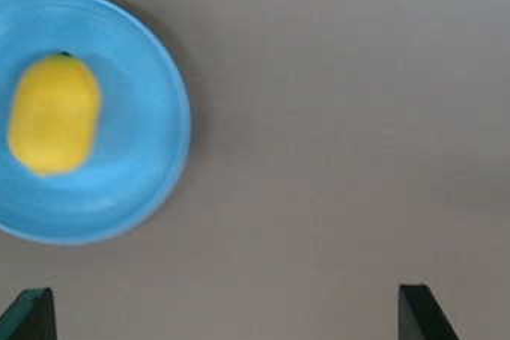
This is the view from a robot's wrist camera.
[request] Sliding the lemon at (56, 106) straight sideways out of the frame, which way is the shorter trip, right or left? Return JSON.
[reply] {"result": "left"}
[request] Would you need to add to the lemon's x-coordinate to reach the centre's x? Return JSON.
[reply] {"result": "yes"}
